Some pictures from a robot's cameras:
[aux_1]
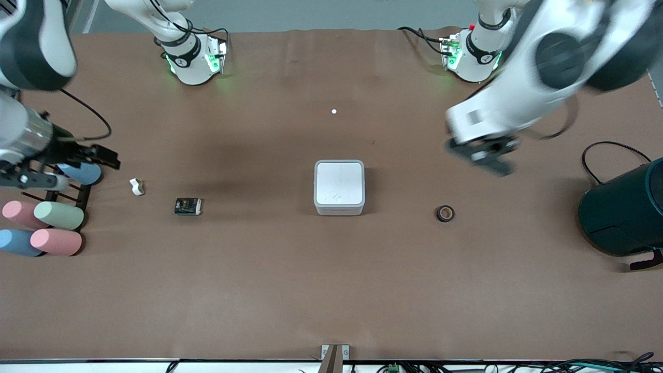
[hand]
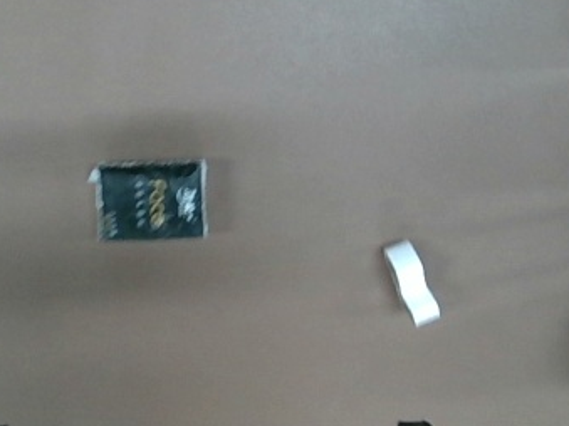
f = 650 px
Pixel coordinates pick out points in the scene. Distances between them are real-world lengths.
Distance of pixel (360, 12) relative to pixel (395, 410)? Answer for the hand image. 296 mm
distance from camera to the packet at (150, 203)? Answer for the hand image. 436 mm
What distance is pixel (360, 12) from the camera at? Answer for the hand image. 436 mm
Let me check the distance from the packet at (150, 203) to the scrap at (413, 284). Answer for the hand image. 192 mm
